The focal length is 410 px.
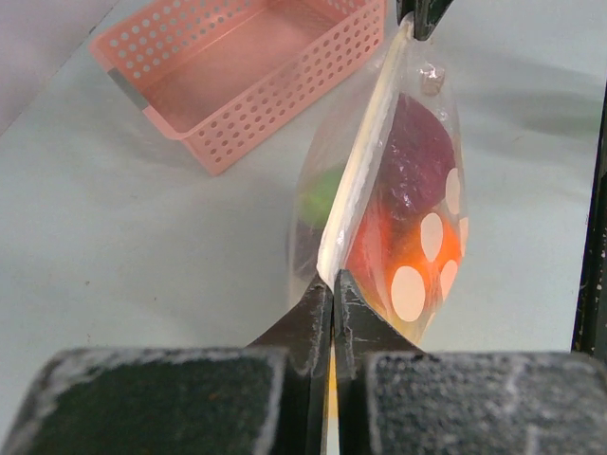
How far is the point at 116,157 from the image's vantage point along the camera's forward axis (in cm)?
50.9

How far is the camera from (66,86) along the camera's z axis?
1.935ft

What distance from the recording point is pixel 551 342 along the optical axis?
0.322 metres

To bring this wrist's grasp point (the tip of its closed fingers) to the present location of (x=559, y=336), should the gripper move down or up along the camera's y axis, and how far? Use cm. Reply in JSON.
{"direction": "down", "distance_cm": 7.3}

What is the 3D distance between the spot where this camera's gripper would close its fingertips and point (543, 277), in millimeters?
286

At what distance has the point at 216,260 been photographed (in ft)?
1.374

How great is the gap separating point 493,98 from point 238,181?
0.991 feet

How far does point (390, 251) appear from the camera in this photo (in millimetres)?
211

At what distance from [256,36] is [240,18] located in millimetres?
40

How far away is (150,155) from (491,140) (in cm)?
39.0

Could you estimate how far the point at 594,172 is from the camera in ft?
1.249

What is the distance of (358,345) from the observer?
8.2 centimetres

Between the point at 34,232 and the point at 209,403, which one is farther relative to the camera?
the point at 34,232

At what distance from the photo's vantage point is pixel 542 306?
1.103 feet

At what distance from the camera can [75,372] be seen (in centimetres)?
3.5

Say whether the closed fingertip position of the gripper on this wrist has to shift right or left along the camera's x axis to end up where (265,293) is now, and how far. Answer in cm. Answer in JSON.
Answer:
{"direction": "left", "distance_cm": 4.7}

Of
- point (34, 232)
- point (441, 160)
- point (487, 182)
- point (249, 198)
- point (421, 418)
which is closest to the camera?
point (421, 418)

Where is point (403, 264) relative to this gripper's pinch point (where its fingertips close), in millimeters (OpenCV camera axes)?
(42, 1, 68)

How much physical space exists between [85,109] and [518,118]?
0.537m

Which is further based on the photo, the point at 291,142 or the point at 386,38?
the point at 386,38

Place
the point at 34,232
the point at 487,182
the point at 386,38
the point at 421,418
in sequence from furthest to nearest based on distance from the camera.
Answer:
the point at 386,38
the point at 34,232
the point at 487,182
the point at 421,418

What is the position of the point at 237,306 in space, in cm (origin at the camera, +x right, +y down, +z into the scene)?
(-6.1, 7.5, 39.3)

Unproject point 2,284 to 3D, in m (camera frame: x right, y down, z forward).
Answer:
(-0.316, 0.061, 0.457)

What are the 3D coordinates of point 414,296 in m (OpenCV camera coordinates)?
(0.061, 0.038, 0.219)

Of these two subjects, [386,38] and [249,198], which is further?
[386,38]

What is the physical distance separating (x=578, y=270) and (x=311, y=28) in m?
0.437

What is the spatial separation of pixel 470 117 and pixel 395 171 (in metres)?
0.269
